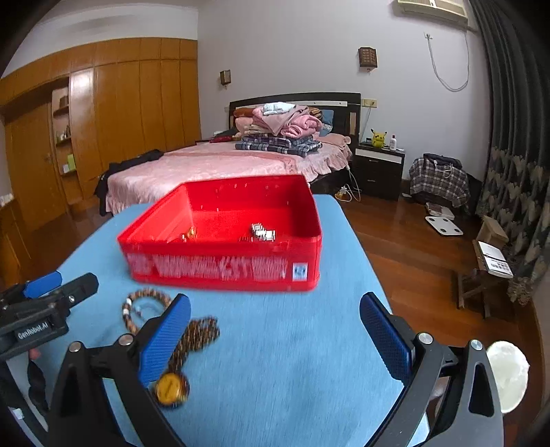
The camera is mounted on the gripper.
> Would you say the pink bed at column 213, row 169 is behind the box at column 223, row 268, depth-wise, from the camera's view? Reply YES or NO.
YES
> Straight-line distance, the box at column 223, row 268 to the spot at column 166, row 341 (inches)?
5 inches
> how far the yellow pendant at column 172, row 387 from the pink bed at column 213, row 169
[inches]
39 inches
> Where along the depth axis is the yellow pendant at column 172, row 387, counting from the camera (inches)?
5 inches
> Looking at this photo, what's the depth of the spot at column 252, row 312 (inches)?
8 inches
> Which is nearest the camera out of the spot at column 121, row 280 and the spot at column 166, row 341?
the spot at column 166, row 341
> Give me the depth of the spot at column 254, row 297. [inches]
9 inches
